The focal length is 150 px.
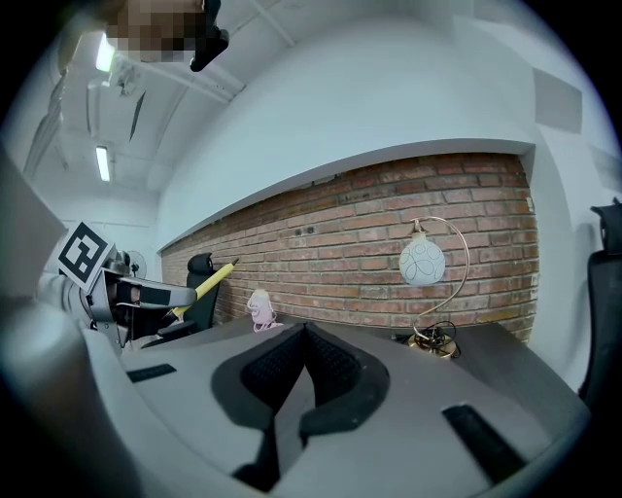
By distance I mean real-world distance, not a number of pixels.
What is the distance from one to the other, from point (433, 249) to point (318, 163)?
497 millimetres

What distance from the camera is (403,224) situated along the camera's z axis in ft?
1.646

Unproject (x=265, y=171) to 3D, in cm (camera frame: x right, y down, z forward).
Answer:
(-22.1, -39.8, 67.4)

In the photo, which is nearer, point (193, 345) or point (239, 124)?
point (193, 345)

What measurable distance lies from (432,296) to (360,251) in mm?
337

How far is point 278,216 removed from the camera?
80.1 centimetres

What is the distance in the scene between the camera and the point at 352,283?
23.49 inches

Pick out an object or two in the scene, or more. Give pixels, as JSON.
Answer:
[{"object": "knife", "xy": [211, 281]}]

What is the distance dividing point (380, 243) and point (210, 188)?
1.258 m

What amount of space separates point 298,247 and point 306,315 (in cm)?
34.7

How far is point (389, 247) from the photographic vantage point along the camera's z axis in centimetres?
52.9

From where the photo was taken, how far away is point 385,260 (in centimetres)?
53.5

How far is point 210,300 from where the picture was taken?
2.931 ft

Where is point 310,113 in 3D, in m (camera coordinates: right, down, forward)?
(0.006, -0.654, 0.549)

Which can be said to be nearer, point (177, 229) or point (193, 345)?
point (193, 345)

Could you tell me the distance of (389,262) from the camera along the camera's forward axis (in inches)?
20.78

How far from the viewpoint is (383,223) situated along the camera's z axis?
0.541 m

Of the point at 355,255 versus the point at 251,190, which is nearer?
the point at 355,255
